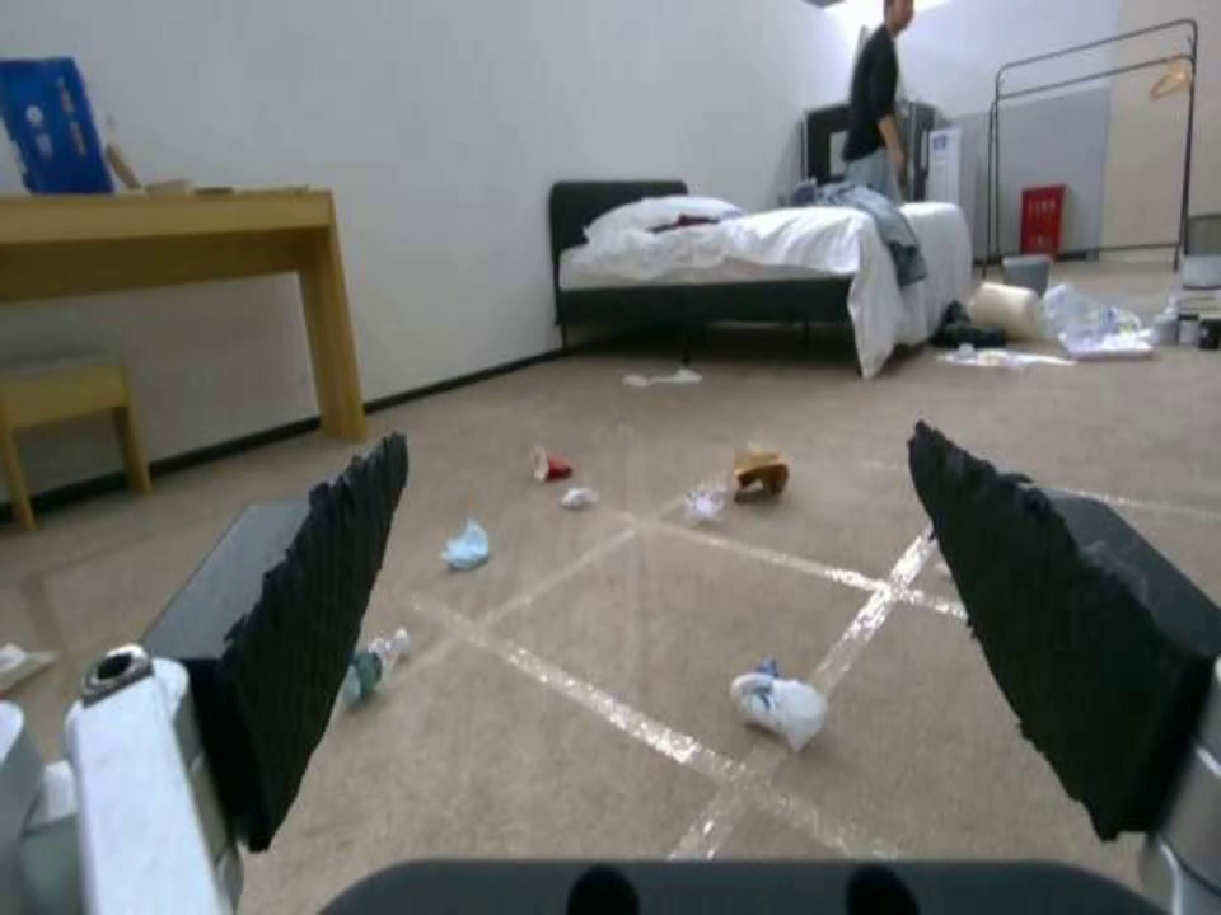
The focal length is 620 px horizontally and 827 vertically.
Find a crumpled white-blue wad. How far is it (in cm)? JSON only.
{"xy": [777, 704], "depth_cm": 86.0}
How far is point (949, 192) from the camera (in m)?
5.580
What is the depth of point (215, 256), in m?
2.478
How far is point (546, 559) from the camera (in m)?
1.459
